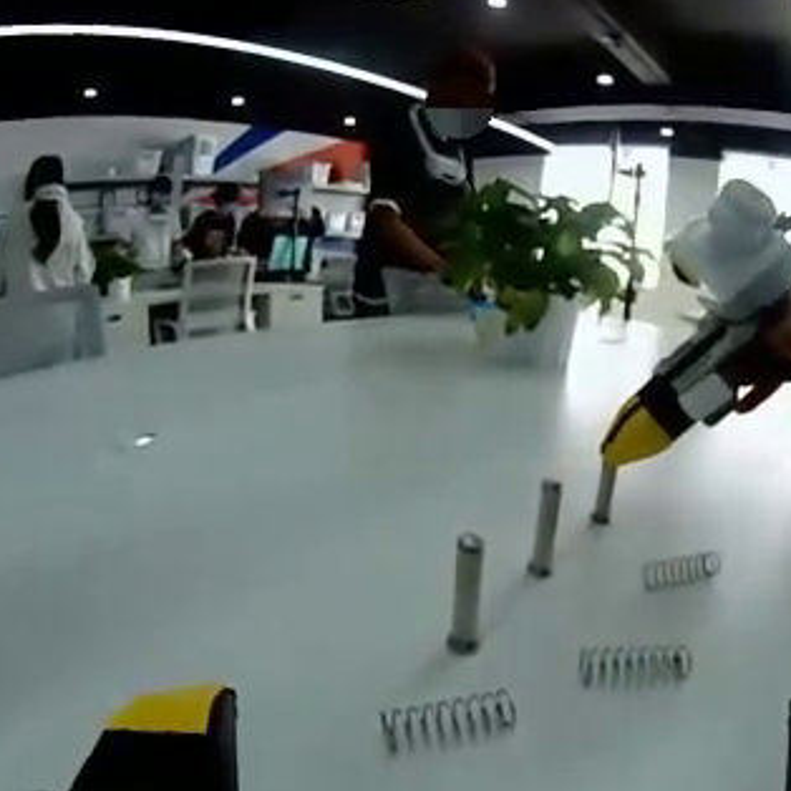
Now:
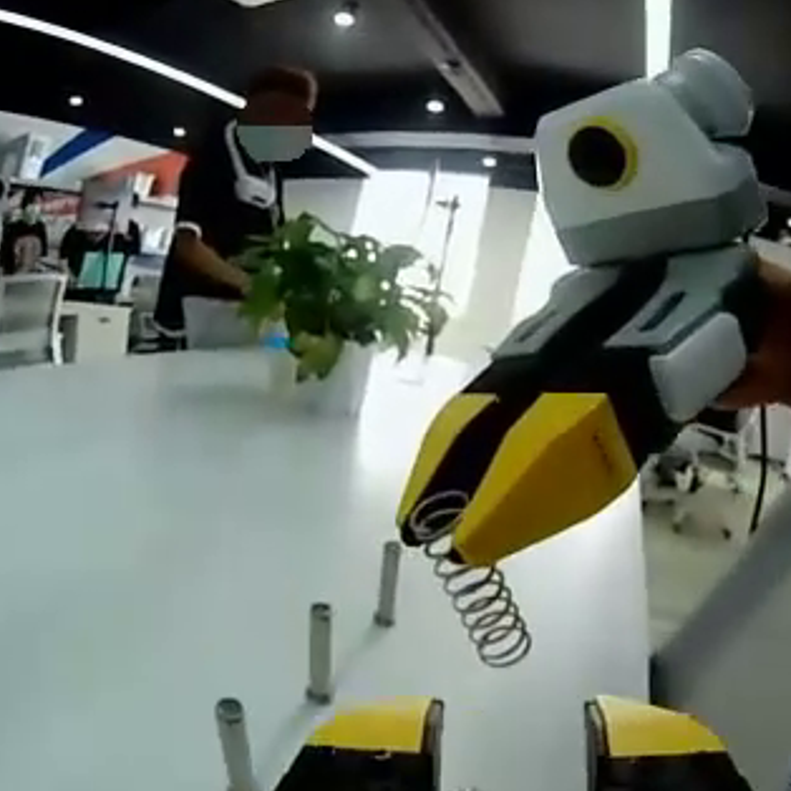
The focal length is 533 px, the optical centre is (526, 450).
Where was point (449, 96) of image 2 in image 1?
[617, 69]
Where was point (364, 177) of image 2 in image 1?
[543, 153]
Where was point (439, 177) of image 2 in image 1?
[620, 148]
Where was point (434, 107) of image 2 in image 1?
[604, 80]
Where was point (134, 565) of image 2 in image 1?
[360, 473]
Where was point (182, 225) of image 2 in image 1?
[377, 202]
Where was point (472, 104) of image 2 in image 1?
[639, 75]
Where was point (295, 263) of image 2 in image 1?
[497, 223]
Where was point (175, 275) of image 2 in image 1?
[372, 248]
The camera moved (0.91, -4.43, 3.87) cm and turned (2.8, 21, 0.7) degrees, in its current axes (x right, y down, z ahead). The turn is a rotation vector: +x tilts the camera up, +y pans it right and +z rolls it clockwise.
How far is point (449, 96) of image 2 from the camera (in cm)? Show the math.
In image 1: (617, 69)
Lens distortion: too large to triangulate
Estimated depth ~ 409.3 cm
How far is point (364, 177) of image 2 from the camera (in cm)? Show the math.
In image 1: (543, 153)
Lens distortion: too large to triangulate
Estimated depth ~ 529.3 cm
